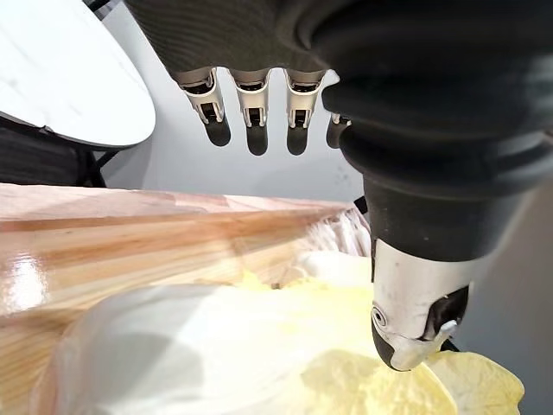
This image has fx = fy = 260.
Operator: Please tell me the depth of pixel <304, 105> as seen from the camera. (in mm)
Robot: 152 mm
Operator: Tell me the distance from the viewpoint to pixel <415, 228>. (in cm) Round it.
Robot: 7 cm
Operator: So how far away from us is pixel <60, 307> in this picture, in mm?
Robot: 162 mm
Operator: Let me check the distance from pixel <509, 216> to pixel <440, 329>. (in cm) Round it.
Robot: 5 cm
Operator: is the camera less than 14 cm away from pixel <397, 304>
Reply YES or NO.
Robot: YES
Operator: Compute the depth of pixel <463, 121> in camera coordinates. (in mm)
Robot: 49 mm
